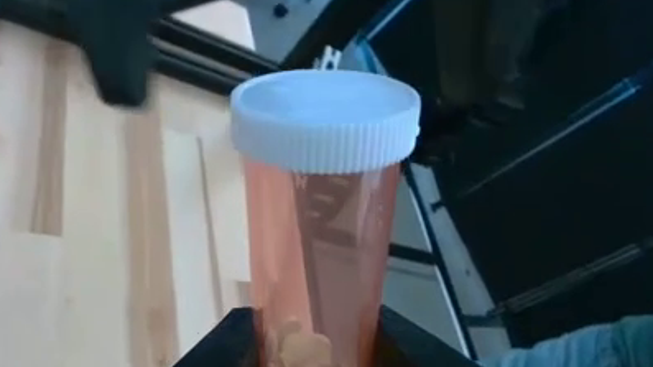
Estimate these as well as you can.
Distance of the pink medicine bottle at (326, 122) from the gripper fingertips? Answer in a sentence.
The pink medicine bottle at (326, 122) is 5.3 cm away.
